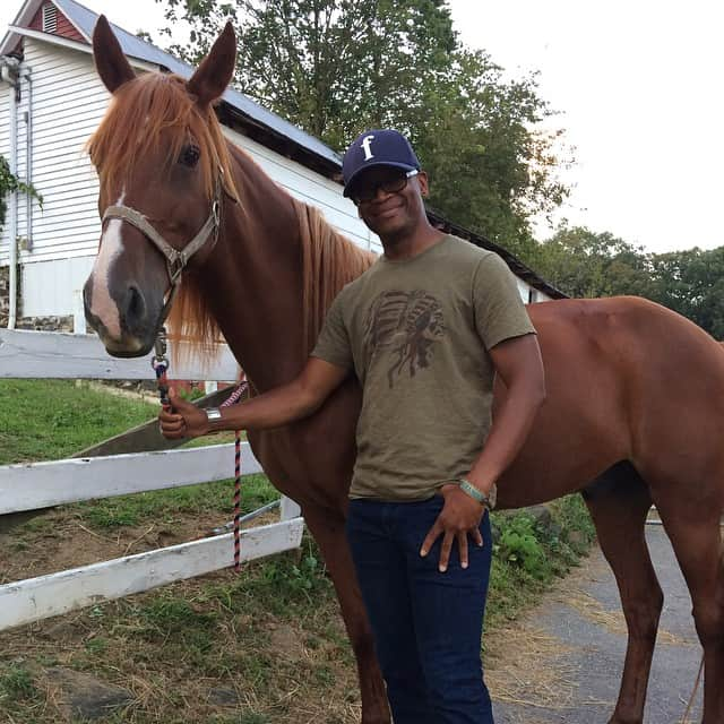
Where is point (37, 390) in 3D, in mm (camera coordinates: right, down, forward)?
(-3818, 340, 7820)

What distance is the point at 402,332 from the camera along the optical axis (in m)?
1.64

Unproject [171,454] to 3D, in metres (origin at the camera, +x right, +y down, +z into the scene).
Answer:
(-0.98, 0.47, 3.41)

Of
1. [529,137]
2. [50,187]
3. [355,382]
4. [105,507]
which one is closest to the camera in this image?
[355,382]

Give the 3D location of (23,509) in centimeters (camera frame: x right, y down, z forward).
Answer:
(-140, 61, 275)

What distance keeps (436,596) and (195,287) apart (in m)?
1.21

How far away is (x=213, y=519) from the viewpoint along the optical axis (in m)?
4.42

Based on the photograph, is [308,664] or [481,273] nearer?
[481,273]

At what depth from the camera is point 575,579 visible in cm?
525

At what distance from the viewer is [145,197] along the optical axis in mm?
1644

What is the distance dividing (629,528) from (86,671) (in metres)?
2.49

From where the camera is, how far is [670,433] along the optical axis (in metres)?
2.59

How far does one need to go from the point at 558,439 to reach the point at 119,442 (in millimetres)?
2247

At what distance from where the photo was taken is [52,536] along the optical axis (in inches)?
147

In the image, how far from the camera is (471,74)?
2266 cm

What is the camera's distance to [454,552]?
5.05 feet

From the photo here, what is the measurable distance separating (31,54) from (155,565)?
41.3ft

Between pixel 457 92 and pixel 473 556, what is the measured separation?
73.9ft

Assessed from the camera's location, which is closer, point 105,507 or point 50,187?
point 105,507

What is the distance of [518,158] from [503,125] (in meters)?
1.24

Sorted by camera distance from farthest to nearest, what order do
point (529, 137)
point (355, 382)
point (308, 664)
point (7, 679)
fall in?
point (529, 137), point (308, 664), point (7, 679), point (355, 382)

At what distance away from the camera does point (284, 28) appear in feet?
75.5

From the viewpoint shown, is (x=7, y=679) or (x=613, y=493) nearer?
(x=7, y=679)
